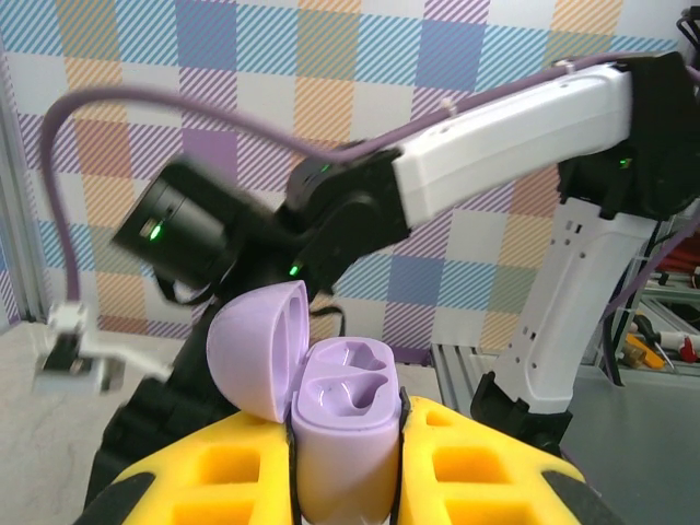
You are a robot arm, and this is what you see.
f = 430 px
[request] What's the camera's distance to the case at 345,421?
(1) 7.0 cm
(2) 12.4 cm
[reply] (1)
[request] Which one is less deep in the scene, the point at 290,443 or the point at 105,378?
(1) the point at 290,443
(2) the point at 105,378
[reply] (1)
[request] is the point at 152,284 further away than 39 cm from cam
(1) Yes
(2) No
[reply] (1)
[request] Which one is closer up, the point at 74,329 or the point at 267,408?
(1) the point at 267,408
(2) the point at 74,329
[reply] (1)
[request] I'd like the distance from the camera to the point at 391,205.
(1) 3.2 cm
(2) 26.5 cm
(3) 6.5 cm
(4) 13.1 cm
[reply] (2)
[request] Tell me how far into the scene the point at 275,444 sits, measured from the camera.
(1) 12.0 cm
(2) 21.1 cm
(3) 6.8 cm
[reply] (3)
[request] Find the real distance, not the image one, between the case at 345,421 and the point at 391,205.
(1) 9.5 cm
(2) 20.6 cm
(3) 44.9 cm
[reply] (2)
